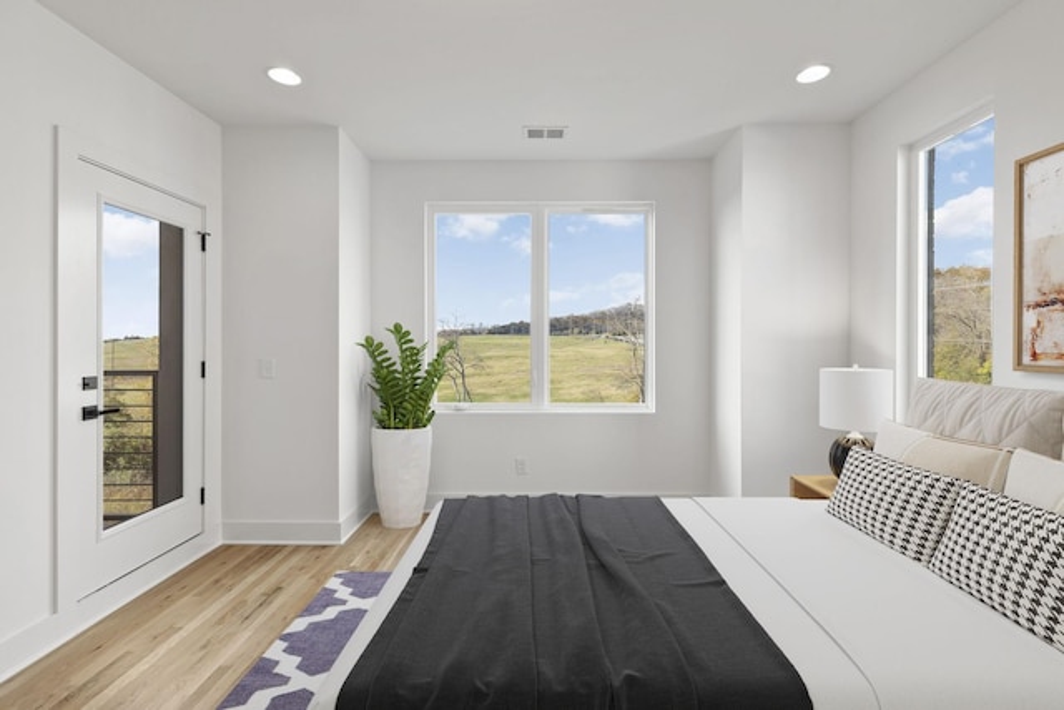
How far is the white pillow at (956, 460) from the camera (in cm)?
201.0
